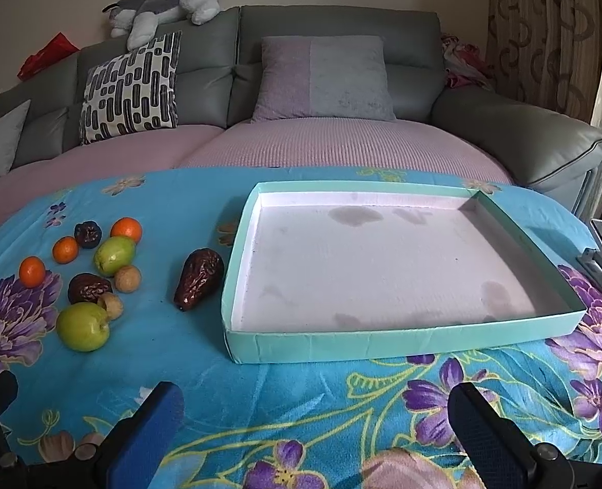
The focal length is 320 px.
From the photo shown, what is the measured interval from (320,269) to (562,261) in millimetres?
299

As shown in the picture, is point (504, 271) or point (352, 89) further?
point (352, 89)

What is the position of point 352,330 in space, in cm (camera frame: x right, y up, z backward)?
(3.7, -6.1, -21.7)

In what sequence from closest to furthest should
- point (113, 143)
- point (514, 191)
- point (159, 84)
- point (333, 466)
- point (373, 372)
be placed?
point (333, 466)
point (373, 372)
point (514, 191)
point (113, 143)
point (159, 84)

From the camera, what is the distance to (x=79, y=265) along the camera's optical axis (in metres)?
0.30

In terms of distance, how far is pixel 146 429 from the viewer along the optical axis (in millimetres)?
70

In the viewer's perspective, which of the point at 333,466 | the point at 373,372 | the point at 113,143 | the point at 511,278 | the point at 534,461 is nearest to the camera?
the point at 534,461

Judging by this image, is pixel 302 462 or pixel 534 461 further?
pixel 302 462

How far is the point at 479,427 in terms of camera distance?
71mm

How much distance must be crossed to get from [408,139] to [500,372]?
0.60 m

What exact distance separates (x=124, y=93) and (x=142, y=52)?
184 mm

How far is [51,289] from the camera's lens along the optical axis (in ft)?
0.86

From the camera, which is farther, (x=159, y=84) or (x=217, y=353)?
(x=159, y=84)

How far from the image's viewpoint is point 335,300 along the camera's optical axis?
0.796 ft

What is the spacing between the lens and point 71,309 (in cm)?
19.7

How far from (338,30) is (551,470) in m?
1.28

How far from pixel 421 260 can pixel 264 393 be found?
0.19 meters

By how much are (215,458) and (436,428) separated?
12.8 cm

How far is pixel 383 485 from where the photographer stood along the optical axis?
0.12 m

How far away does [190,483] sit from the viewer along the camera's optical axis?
0.12m

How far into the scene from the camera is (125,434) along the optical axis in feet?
0.21

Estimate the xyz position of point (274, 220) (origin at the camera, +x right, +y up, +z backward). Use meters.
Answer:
(-0.030, 0.027, -0.354)

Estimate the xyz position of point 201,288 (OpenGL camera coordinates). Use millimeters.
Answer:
(-79, -33, -240)
